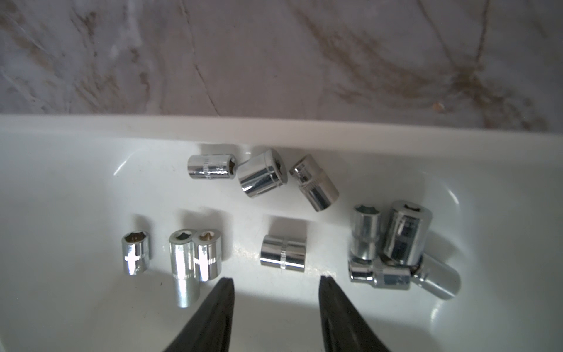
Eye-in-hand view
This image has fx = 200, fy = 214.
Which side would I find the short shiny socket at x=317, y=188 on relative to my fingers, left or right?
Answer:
Right.
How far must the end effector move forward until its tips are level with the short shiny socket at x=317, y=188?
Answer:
25 mm.
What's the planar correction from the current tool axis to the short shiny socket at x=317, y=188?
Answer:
Right 20 mm, up 37 mm.
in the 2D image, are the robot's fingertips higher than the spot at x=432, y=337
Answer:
Yes.
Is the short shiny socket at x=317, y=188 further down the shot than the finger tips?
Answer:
No.
